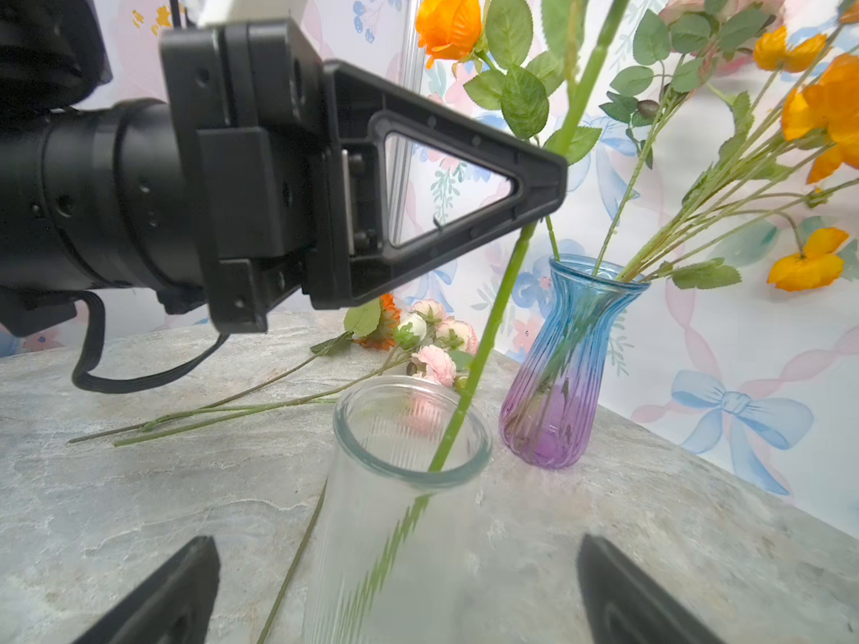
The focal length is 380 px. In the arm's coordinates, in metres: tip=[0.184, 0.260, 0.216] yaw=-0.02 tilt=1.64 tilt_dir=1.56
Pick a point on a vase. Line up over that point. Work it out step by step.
Vase: at (547, 414)
Spot straight below the gripper: below the picture
Gap right in the picture ≈ 0.199 m
Gap up in the picture ≈ 0.308 m
Picture right, in the arm's axes = (cos(yaw), sin(yaw)) = (cos(-0.02), sin(-0.02)) = (1.000, -0.020)
Picture up, in the arm's axes = (-sin(yaw), cos(yaw)) = (0.020, 1.000)
Move = gap right × picture right + gap up × picture up = 0.199 × (1.000, -0.020) + 0.308 × (0.020, 1.000) = (0.205, 0.304) m
Goal = tip + move = (0.184, 0.260) + (0.205, 0.304) = (0.389, 0.564) m
Distance to move = √(0.205² + 0.304²) = 0.367 m
Lined up before the move (within 0.02 m)? 0.367 ≥ 0.02, so no
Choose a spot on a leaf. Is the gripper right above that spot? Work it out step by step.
Leaf: at (524, 103)
Spot straight below the gripper: below the picture
Gap right in the picture ≈ 0.103 m
Gap up in the picture ≈ 0.339 m
Picture right, in the arm's axes = (cos(yaw), sin(yaw)) = (cos(-0.02), sin(-0.02)) = (1.000, -0.020)
Picture up, in the arm's axes = (-sin(yaw), cos(yaw)) = (0.020, 1.000)
Move = gap right × picture right + gap up × picture up = 0.103 × (1.000, -0.020) + 0.339 × (0.020, 1.000) = (0.110, 0.337) m
Goal = tip + move = (0.184, 0.260) + (0.110, 0.337) = (0.294, 0.597) m
Distance to move = √(0.110² + 0.337²) = 0.354 m
Lined up (within 0.02 m)? 0.354 ≥ 0.02, so no
